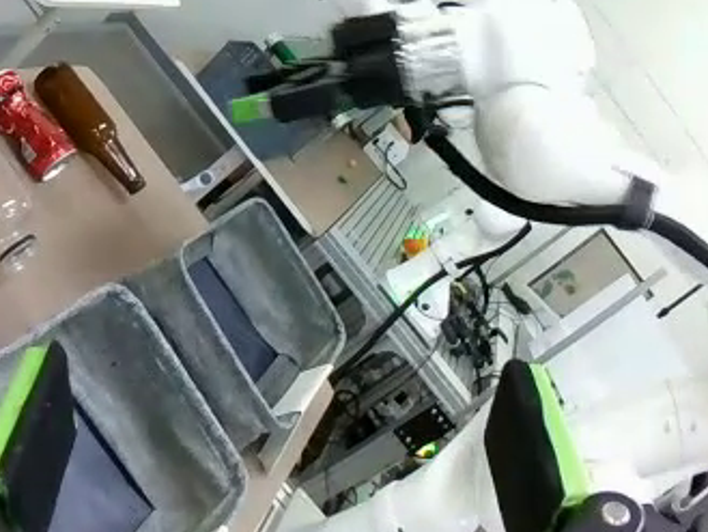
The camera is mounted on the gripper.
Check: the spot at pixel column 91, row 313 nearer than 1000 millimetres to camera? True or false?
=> True
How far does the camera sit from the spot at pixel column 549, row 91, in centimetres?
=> About 67.8 centimetres from the camera.
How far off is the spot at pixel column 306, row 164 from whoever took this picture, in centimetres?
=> That's 214.0 centimetres.
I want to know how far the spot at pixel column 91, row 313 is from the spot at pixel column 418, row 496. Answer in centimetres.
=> roughly 49.3 centimetres
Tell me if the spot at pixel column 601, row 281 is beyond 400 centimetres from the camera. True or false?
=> False
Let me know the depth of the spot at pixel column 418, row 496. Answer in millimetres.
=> Close to 941 millimetres.
